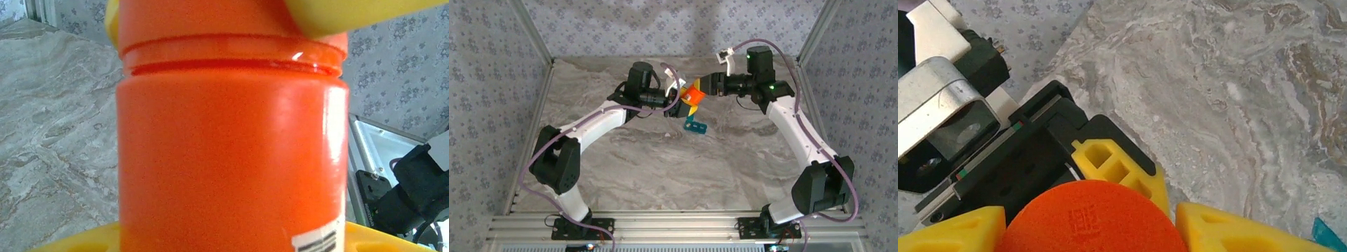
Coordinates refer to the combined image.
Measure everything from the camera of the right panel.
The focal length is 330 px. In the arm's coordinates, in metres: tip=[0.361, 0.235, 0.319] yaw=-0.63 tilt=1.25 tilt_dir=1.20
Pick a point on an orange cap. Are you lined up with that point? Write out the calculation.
Orange cap: at (1093, 244)
Where the gripper would land, going straight down: (1089, 221)
Offset right in the image ~ 0.009 m
Offset up in the image ~ -0.011 m
Image right, in the arm's axes = (cos(yaw), sin(yaw)) = (cos(-0.63), sin(-0.63)) = (0.808, -0.589)
Image up, in the arm's axes = (-sin(yaw), cos(yaw)) = (0.589, 0.808)
Move = offset right * image right + offset up * image up = 0.009 * (0.808, -0.589) + (-0.011) * (0.589, 0.808) = (0.001, -0.014) m
New position = tip + move = (0.361, 0.235) + (0.001, -0.014) = (0.362, 0.221) m
Distance to move = sqrt(0.001**2 + (-0.014)**2) = 0.014 m
Lined up (within 0.02 m)? 0.014 < 0.02, so yes
